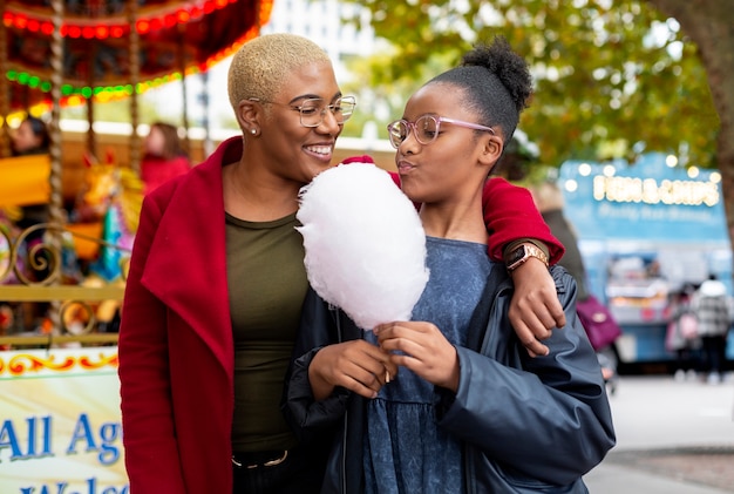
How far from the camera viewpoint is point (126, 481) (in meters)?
3.71

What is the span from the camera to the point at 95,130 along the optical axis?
35.2 ft

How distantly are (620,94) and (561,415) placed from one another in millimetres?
8682

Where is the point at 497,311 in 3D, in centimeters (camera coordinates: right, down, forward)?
(27, 13, 182)

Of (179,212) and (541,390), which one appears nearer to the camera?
(541,390)

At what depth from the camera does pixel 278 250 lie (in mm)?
2246

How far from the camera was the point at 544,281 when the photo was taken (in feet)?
5.76

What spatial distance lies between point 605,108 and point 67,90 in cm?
654

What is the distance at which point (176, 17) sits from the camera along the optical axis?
29.6ft

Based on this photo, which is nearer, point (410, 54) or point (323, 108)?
point (323, 108)

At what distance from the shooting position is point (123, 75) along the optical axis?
11.0 m

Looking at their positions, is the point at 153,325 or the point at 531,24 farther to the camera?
the point at 531,24

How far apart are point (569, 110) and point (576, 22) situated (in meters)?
0.95

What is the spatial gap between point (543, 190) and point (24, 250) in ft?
12.0

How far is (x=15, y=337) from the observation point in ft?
12.4

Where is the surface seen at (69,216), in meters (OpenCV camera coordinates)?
(-2.80, -0.29, 8.44)

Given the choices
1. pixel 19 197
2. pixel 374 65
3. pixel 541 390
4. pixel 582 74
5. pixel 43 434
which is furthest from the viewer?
pixel 374 65

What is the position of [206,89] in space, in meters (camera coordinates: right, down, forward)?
(-1.80, -1.76, 10.06)

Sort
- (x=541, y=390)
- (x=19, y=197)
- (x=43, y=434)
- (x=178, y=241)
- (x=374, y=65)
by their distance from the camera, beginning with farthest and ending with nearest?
1. (x=374, y=65)
2. (x=19, y=197)
3. (x=43, y=434)
4. (x=178, y=241)
5. (x=541, y=390)

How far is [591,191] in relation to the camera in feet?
53.3

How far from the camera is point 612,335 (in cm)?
598

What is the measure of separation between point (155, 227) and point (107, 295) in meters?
2.13

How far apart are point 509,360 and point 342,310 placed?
1.18 feet
